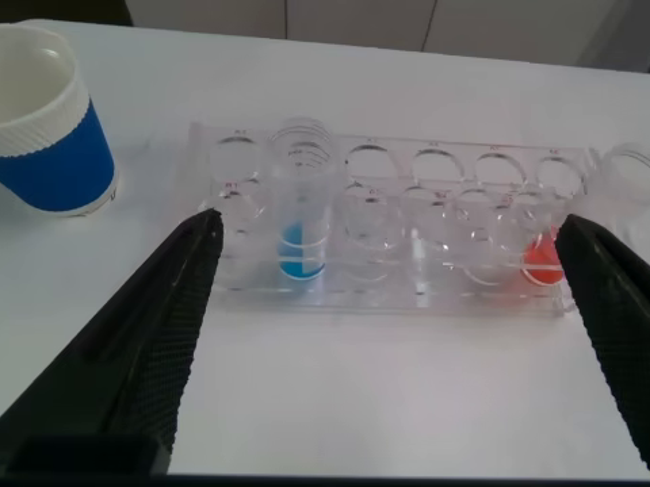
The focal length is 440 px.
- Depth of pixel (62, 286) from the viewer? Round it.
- Around 27cm.
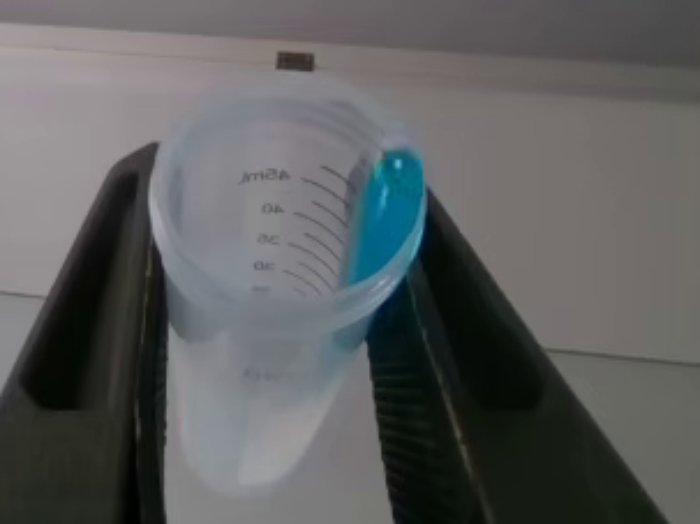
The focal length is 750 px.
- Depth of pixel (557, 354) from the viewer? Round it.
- Around 114cm.
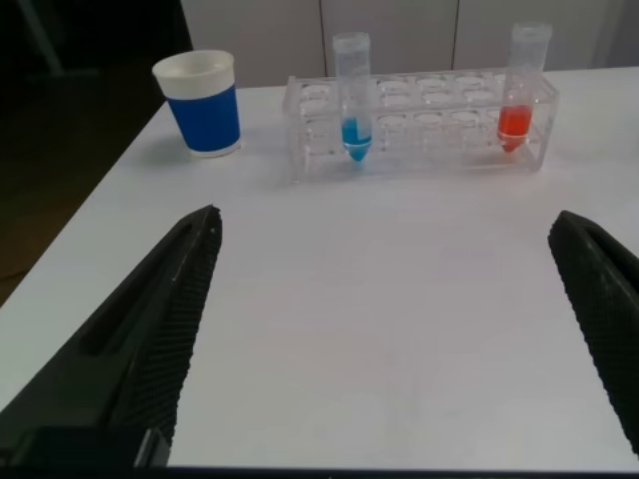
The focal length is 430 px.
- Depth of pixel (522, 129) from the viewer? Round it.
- Around 38cm.
